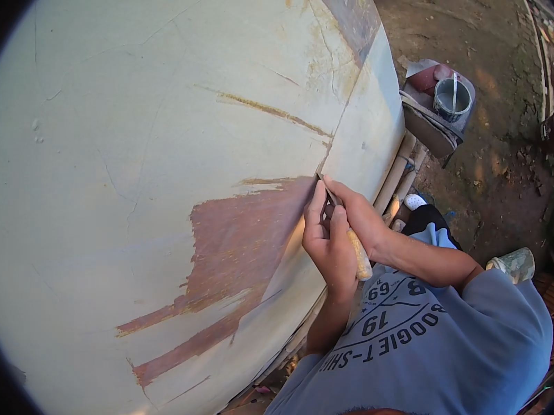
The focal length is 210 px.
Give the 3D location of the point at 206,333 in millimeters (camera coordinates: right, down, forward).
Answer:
(-121, 209, 295)

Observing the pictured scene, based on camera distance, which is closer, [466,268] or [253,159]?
[253,159]

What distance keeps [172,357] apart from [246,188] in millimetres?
293

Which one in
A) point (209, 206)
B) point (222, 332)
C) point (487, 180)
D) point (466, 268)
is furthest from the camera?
point (487, 180)

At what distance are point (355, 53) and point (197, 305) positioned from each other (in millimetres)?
386

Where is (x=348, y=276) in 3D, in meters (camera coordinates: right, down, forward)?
(0.091, 0.091, 0.256)

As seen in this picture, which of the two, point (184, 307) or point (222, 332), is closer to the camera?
point (184, 307)

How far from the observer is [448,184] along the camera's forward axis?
117.0 centimetres

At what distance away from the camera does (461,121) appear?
0.726 metres

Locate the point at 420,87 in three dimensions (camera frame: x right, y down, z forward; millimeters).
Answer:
(761, -653, 821)

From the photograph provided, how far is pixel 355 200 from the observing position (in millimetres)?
274

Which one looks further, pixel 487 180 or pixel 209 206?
pixel 487 180

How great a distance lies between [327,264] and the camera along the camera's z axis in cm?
26.4

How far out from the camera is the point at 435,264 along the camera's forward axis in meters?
0.256

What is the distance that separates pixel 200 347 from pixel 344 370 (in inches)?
9.69

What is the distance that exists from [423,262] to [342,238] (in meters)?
0.144

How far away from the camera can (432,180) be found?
124.2cm

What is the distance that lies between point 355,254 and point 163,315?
0.249 metres

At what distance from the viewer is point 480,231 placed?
103.4cm

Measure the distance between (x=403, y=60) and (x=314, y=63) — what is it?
1.724 m

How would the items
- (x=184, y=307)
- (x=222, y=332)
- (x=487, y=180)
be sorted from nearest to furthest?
(x=184, y=307) → (x=222, y=332) → (x=487, y=180)

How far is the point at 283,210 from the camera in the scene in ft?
0.927

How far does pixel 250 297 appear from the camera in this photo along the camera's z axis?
35.9cm
